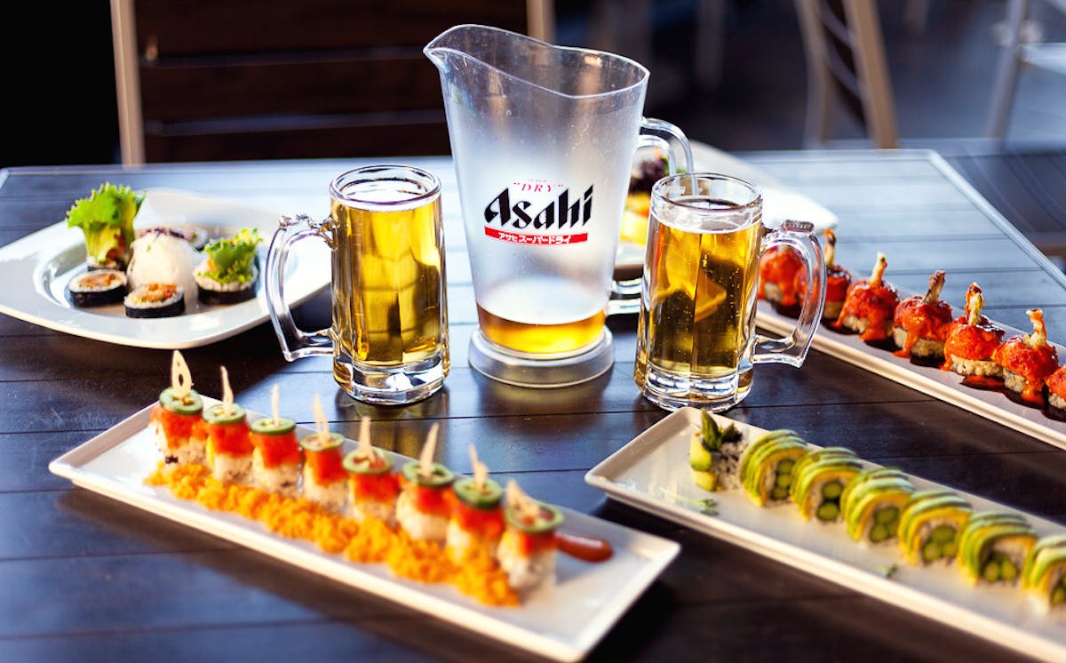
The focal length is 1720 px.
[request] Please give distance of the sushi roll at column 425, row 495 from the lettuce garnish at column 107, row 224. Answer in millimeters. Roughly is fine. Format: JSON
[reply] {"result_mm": 448}
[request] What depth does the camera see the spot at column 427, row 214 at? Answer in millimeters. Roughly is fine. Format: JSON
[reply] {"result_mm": 1064}
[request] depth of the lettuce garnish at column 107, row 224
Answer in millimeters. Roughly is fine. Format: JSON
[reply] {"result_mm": 1273}
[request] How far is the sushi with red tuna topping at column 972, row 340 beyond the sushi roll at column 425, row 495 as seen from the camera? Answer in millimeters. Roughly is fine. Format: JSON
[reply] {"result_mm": 176}
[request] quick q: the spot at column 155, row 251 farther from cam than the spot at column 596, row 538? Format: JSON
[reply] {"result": true}
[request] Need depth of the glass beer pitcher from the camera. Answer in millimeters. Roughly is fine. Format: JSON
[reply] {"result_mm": 1084}
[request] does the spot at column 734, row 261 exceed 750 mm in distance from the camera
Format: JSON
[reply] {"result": true}
